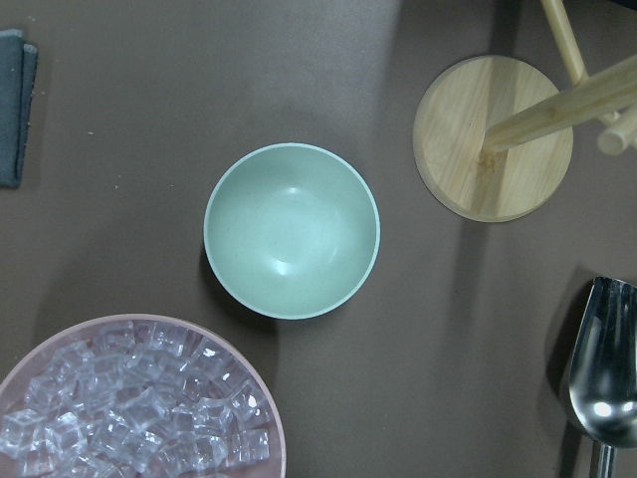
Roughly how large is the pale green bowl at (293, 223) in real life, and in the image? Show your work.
Actual size ≈ 13.4 cm
Opposite edges: (292, 143), (292, 318)
Size in the image = 318 - 143 = 175 px
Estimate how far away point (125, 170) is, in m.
0.39
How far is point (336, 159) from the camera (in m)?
0.35
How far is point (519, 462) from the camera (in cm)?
42.7
